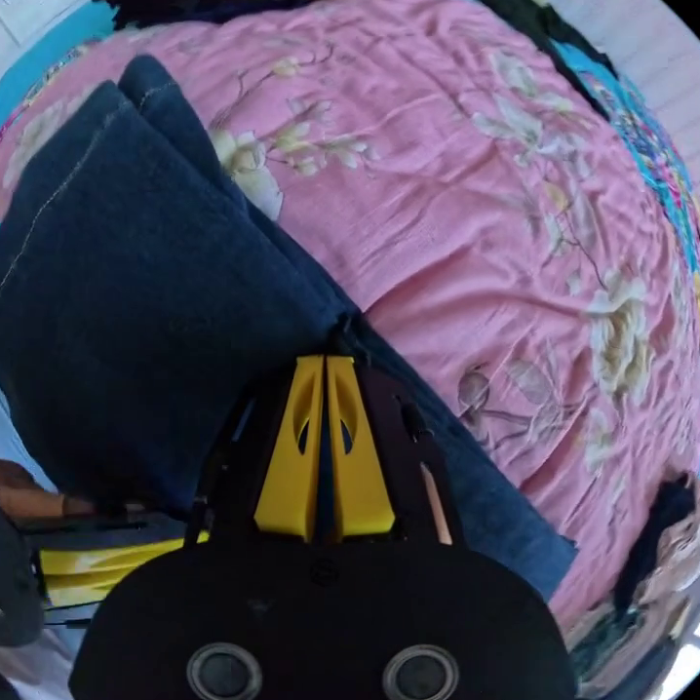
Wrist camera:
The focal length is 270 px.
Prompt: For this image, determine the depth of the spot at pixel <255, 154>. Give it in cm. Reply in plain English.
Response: The z-distance from the camera to the spot at pixel <255, 154> is 17.4 centimetres.

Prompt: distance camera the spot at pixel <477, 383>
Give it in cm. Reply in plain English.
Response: Judging by eye, the spot at pixel <477, 383> is 21.0 centimetres from the camera.

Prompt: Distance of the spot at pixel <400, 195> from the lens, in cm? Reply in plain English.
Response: The distance from the camera to the spot at pixel <400, 195> comes out to 19.6 centimetres.

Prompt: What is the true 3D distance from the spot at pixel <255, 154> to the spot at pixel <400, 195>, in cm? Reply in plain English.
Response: The distance of the spot at pixel <255, 154> from the spot at pixel <400, 195> is about 11.8 centimetres.

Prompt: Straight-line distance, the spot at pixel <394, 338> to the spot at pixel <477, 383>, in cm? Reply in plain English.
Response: The actual distance between the spot at pixel <394, 338> and the spot at pixel <477, 383> is close to 8.1 centimetres.

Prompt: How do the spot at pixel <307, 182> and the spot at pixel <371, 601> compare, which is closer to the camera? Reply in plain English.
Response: Between the spot at pixel <307, 182> and the spot at pixel <371, 601>, the lens is nearest to the spot at pixel <371, 601>.

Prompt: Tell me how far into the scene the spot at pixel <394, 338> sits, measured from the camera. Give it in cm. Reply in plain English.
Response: The spot at pixel <394, 338> lies at roughly 19.5 centimetres from the camera.

